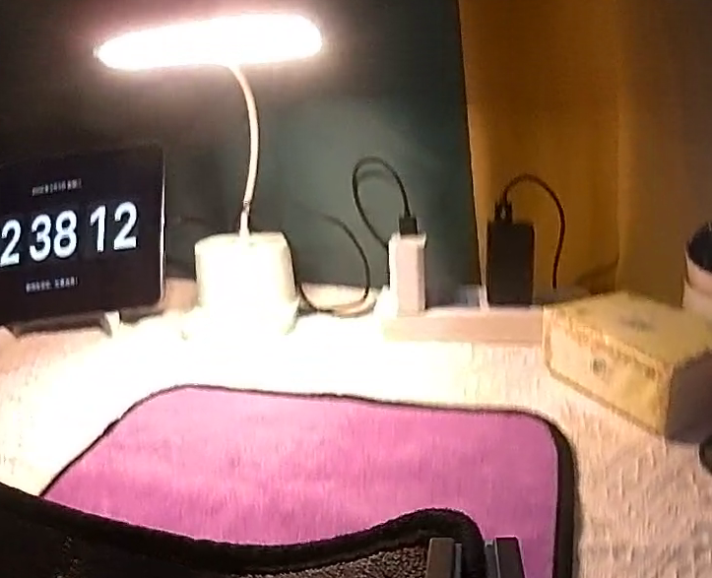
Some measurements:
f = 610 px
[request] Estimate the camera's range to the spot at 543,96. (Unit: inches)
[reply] 19.6
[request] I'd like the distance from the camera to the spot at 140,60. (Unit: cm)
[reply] 40.1
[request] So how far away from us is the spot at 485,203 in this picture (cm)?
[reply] 55.6
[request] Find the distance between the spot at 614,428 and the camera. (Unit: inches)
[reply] 13.8
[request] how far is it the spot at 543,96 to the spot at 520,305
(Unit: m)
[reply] 0.188
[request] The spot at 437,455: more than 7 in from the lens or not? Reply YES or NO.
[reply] YES
